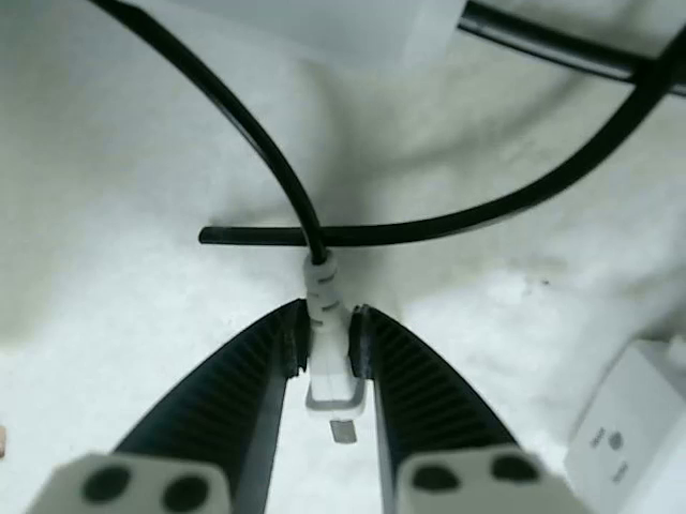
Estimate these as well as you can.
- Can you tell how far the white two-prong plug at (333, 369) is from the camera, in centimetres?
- The white two-prong plug at (333, 369) sits about 12.3 centimetres away.
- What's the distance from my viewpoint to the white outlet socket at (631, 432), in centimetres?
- Close to 12.0 centimetres.
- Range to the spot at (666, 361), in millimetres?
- Somewhere near 115 millimetres.
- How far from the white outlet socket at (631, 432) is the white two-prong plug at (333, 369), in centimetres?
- The distance is about 7.5 centimetres.
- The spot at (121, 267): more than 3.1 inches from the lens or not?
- Yes
